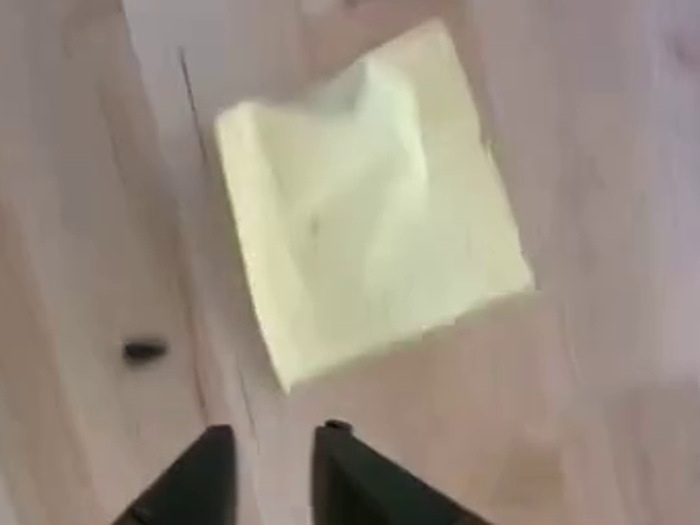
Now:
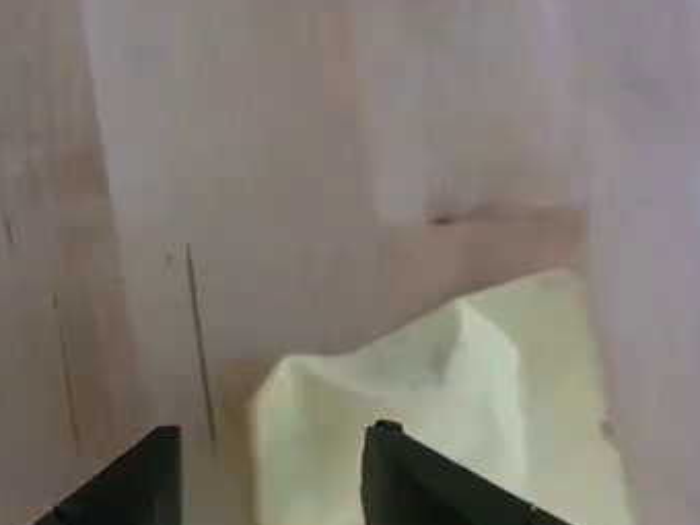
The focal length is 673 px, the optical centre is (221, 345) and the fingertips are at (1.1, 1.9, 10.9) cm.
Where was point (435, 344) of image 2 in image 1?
[348, 90]
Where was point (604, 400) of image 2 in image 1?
[479, 117]
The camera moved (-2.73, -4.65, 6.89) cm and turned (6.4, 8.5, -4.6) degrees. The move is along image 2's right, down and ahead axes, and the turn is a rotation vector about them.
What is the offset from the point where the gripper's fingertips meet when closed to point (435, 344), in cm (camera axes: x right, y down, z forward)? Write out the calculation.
Same point in image 1: (348, 90)
Lens distortion: small
Without the rotation = (348, 90) rotated by (-6.4, -8.5, 4.6) degrees = (260, 183)
Disparity in x = 260 - 435 = -175 px
Pixels from centre = 260 - 221 = 39 px
Depth = (focal length * move right - pixels from centre * move ahead) / disparity = (673 * (-2.73) - 39 * 6.89) / (-175) = (-1837.29 - 268.71) / (-175) = -2106 / (-175) = 12.0 cm
Right of the camera = (x - centre x) * depth / focal length = (435 - 221) * 12.0 / 673 = 3.8 cm
Down from the camera = (y - centre y) * depth / focal length = (344 - 345) * 12.0 / 673 = 0.0 cm
From the fingertips = (right, down, depth) - fingertips = (3.8, 0.0, 12.0) - (1.1, 1.9, 10.9) = (2.7, -1.9, 1.1) cm
Between the fingers? no
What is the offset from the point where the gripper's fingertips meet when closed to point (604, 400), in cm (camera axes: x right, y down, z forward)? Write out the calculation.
Same point in image 1: (479, 117)
Lens distortion: small
Without the rotation = (479, 117) rotated by (-6.4, -8.5, 4.6) degrees = (377, 222)
Disparity in x = 377 - 604 = -227 px
Pixels from centre = 377 - 221 = 156 px
Depth = (focal length * move right - pixels from centre * move ahead) / disparity = (673 * (-2.73) - 156 * 6.89) / (-227) = (-1837.29 - 1074.84) / (-227) = -2912.13 / (-227) = 12.8 cm
Right of the camera = (x - centre x) * depth / focal length = (604 - 221) * 12.8 / 673 = 7.3 cm
Down from the camera = (y - centre y) * depth / focal length = (400 - 345) * 12.8 / 673 = 1.0 cm
From the fingertips = (right, down, depth) - fingertips = (7.3, 1.0, 12.8) - (1.1, 1.9, 10.9) = (6.2, -0.9, 1.9) cm
Between the fingers? no
